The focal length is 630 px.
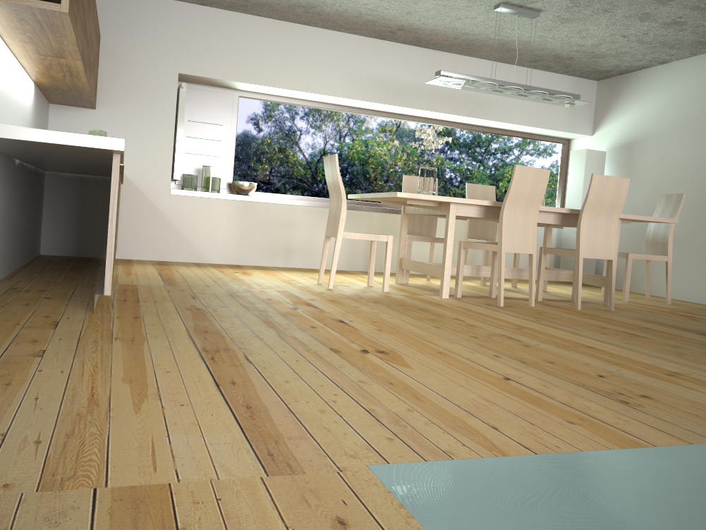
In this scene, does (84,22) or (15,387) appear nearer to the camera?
(15,387)

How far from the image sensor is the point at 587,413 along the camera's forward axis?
1.92m

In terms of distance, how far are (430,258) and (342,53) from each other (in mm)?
2293

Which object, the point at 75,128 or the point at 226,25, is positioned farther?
the point at 226,25

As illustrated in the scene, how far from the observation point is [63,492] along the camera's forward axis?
3.69 ft

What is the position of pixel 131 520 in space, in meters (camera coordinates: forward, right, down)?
(1.05, -0.37, 0.42)

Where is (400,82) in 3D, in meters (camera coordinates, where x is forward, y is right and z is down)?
(6.62, 0.51, -1.95)

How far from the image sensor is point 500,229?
14.8 ft

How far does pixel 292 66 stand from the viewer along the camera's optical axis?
6208 mm

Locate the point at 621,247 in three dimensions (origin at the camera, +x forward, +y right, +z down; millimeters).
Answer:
(7055, 3019, -200)

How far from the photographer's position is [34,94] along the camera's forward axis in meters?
4.60

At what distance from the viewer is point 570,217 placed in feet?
16.4

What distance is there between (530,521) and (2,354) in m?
1.71

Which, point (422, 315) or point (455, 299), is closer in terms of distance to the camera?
point (422, 315)

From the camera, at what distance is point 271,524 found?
3.53ft

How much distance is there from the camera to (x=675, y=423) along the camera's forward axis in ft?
6.18

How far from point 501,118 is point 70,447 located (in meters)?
6.53

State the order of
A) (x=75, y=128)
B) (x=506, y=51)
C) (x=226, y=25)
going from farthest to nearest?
(x=506, y=51) → (x=226, y=25) → (x=75, y=128)

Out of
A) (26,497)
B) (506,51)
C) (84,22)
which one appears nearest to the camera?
(26,497)

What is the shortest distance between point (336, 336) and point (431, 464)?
1.46 metres

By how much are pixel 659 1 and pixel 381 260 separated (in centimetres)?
347

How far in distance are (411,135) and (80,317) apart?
510 centimetres

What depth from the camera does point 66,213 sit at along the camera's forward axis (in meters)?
5.62
